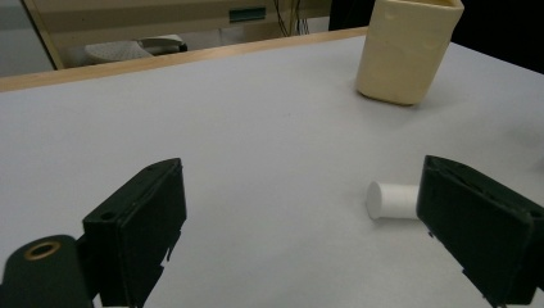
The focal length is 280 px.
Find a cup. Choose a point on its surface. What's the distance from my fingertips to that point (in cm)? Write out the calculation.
Where the fingertips would meet: at (296, 172), depth: about 11.4 cm
Cup: at (412, 25), depth: about 27.3 cm
Ahead = object depth - fingertip depth = 27.3 - 11.4 = 15.9 cm
Right of the fingertips: about 12.8 cm
Down from the fingertips: about -13.5 cm
Total distance = sqrt(ahead^2 + right^2 + down^2) = sqrt(15.9^2 + 12.8^2 + (-13.5)^2) = 24.5 cm
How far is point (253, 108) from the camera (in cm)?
31.2
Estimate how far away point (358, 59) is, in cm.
43.9
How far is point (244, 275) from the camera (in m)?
0.168
